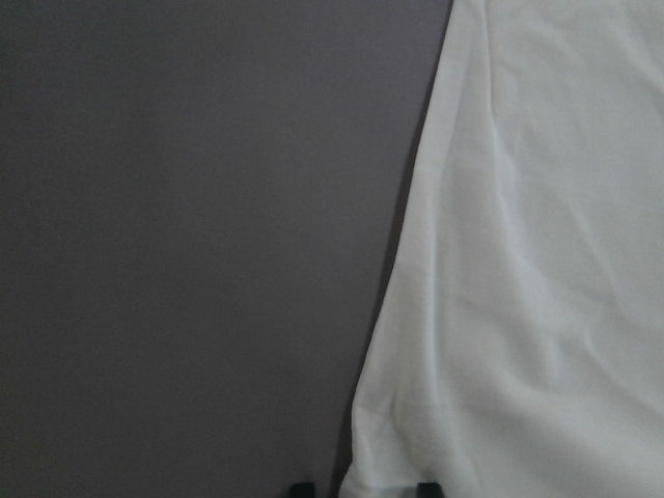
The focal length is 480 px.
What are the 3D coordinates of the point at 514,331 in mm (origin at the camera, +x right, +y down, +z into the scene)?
(59, 26, 158)

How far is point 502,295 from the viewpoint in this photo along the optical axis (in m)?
0.158

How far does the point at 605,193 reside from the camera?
0.164 meters

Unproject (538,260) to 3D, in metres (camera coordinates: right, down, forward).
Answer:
(0.069, 0.003, 0.160)

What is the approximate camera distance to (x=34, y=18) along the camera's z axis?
0.495 feet

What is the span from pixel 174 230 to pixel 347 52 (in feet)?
0.265

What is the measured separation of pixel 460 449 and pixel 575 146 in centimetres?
10.8

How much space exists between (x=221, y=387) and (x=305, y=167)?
0.074m

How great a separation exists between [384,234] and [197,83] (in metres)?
0.077

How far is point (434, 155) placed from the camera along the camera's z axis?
0.521ft

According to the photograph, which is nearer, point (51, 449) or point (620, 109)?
point (51, 449)

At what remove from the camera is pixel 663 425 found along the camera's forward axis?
0.159m

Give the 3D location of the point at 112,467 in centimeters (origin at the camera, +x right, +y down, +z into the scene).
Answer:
(-6.6, 6.5, 14.5)

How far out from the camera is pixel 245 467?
0.488 feet

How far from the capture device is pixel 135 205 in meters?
0.150

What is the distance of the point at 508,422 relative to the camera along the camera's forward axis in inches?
6.11

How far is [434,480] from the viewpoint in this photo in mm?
150

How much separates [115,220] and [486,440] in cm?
13.6

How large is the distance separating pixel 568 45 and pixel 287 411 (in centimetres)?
15.5
